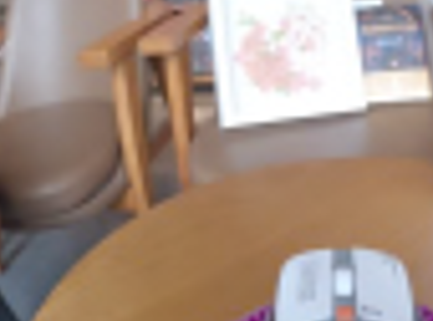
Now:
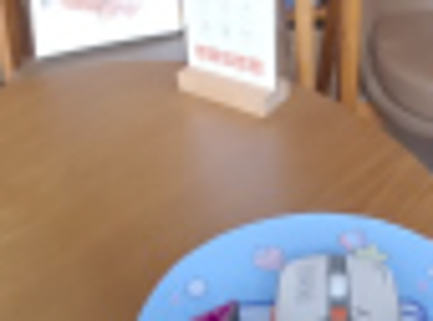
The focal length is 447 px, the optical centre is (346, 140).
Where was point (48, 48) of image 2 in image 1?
[233, 119]
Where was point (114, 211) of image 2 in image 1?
out of view
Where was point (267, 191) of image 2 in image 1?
out of view
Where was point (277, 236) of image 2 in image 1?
out of view
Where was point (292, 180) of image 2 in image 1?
out of view
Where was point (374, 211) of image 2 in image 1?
out of view
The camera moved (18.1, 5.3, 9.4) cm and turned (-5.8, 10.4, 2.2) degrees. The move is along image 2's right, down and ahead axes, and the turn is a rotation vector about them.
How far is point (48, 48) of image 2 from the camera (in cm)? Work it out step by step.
In image 1: (233, 119)
Lens distortion: too large to triangulate
Depth by eye ≈ 65.6 cm
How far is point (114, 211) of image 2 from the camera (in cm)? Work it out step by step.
In image 1: out of view, so can't triangulate
Depth by eye ≈ 27.3 cm
